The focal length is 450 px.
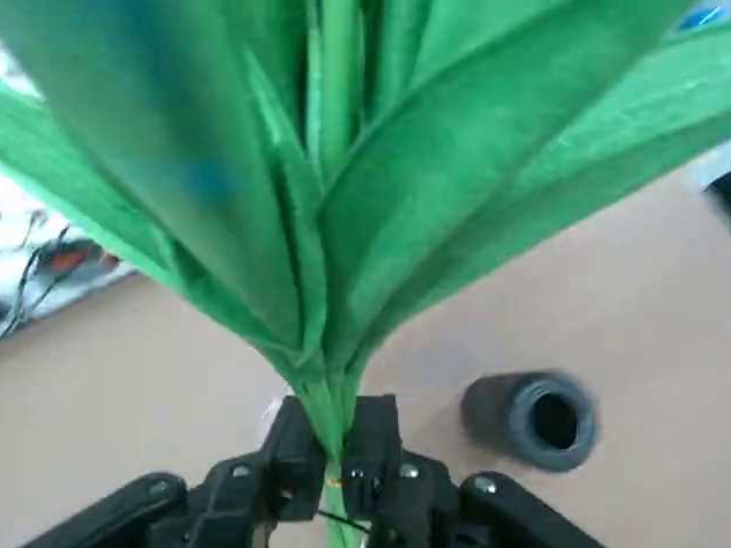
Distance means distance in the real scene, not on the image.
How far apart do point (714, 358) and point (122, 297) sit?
0.834 meters

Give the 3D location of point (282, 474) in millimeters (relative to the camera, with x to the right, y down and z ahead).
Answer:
(-20, 50, 110)

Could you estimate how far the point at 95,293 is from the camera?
61.6cm

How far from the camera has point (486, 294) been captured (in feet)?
2.085

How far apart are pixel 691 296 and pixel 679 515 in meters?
0.297

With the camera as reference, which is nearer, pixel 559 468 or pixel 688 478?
pixel 559 468

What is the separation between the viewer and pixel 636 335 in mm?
626

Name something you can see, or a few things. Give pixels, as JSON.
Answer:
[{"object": "leaves", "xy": [377, 170]}]

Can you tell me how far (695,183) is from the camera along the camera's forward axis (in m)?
0.687

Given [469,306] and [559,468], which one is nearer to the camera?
[559,468]

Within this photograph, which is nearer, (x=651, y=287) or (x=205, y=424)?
(x=205, y=424)

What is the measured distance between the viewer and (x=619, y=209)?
67.4 centimetres

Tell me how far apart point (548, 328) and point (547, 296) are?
0.153 ft

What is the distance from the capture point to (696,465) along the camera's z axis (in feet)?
1.919

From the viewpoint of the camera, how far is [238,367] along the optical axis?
0.600 metres

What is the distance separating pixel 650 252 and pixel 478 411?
0.376 metres

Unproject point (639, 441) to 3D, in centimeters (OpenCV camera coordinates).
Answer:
(36.8, 22.5, 59.0)

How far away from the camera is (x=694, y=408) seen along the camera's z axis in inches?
23.75
